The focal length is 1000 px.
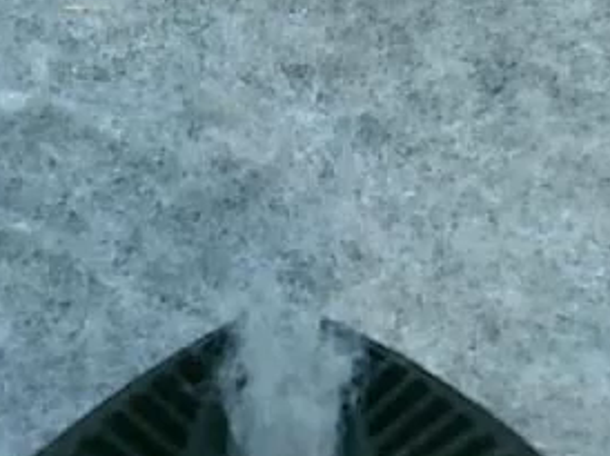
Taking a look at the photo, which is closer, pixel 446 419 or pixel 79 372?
pixel 446 419

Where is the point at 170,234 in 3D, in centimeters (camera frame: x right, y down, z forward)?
(-1.8, 0.1, 13.3)

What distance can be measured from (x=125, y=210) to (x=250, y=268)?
0.018 meters

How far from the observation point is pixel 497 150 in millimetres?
131

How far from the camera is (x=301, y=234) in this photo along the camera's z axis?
13.2cm

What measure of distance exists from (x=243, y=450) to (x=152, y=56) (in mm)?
52

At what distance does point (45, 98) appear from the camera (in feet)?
0.439

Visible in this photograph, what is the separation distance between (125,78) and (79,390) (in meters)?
0.042

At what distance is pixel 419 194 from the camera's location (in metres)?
0.131

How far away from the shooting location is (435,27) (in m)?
0.131

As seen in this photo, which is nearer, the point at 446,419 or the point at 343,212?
the point at 446,419

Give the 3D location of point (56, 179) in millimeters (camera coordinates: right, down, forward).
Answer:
(-33, -7, 134)

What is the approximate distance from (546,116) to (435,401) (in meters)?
0.042

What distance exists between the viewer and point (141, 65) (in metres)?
0.133

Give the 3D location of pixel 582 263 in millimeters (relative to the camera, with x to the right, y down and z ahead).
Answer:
(36, 5, 130)

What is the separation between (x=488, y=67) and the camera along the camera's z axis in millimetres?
131

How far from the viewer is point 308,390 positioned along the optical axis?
0.126 m

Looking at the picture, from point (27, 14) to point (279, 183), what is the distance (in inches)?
1.60

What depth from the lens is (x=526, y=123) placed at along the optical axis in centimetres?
13.1

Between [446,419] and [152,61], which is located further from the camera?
[152,61]
